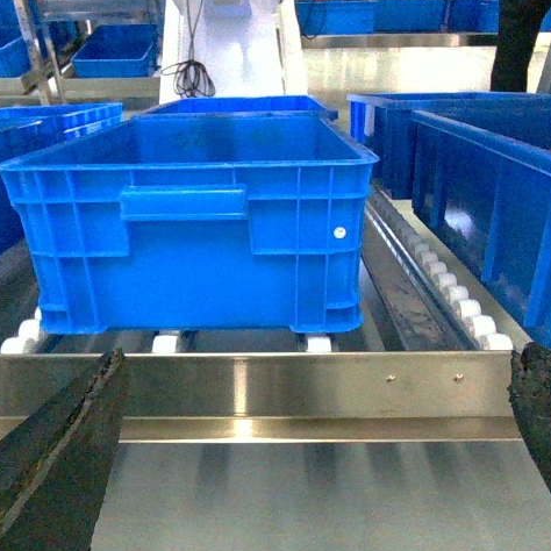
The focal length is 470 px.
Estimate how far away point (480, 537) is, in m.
0.633
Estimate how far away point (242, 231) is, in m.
0.396
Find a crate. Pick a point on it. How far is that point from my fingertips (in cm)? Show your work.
Where the fingertips would meet: at (300, 391), depth: about 10.1 cm
Crate: at (188, 223), depth: about 39.0 cm
Forward = object depth - fingertip depth = 39.0 - 10.1 = 28.9 cm
Right of the fingertips: about -6.8 cm
Down from the fingertips: about -7.5 cm
Total distance = sqrt(forward^2 + right^2 + down^2) = sqrt(28.9^2 + (-6.8)^2 + (-7.5)^2) = 30.6 cm
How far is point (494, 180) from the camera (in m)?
0.502
